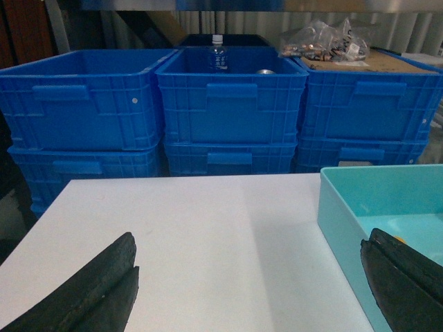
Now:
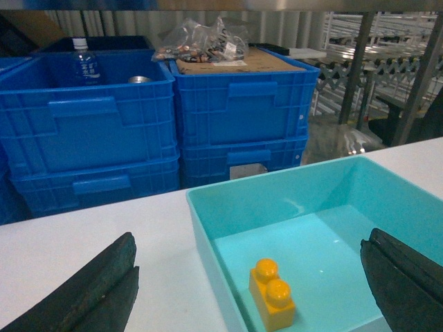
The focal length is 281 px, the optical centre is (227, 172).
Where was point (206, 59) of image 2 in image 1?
[329, 58]
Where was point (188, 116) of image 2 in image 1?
[311, 108]
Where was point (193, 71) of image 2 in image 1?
[323, 68]
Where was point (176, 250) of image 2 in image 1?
[298, 221]
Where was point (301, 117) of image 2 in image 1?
[424, 121]
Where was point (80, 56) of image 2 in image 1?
[215, 50]
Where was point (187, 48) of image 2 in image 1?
[311, 46]
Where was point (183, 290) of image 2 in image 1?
[307, 252]
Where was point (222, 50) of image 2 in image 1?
[345, 51]
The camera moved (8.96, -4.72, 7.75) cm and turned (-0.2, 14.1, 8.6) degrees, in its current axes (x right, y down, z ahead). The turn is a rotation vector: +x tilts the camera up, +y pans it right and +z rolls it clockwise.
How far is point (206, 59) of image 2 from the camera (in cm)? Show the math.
In image 1: (329, 58)
Lens distortion: small
Without the rotation = (329, 58) rotated by (0.2, -14.1, -8.6) degrees = (239, 54)
Shift in x = 239 - 206 = 33 px
Pixels from centre = 239 - 227 = 12 px
Depth = (focal length * move right - pixels from centre * move ahead) / shift = (281 * 8.96 - 12 * 7.75) / 33 = (2517.76 - 93) / 33 = 2424.76 / 33 = 73.5 cm
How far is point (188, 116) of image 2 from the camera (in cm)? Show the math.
In image 1: (311, 108)
Lens distortion: small
Without the rotation = (311, 108) rotated by (0.2, -14.1, -8.6) degrees = (230, 103)
Shift in x = 230 - 188 = 42 px
Pixels from centre = 230 - 227 = 3 px
Depth = (focal length * move right - pixels from centre * move ahead) / shift = (281 * 8.96 - 3 * 7.75) / 42 = (2517.76 - 23.25) / 42 = 2494.51 / 42 = 59.4 cm
